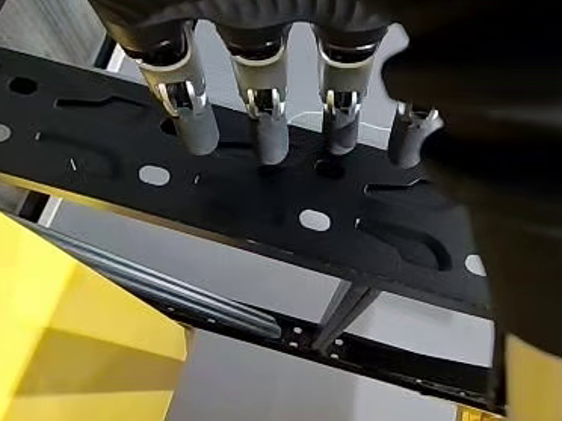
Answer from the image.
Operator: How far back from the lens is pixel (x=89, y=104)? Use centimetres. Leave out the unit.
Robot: 20.4
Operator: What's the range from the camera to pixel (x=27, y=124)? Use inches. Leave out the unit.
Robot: 7.8
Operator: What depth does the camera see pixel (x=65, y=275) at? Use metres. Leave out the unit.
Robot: 0.281
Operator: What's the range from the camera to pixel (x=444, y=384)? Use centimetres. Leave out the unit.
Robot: 57.2
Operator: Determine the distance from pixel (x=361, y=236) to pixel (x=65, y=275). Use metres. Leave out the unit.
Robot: 0.189
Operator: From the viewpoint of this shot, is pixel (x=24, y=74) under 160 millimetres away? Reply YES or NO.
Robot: NO.
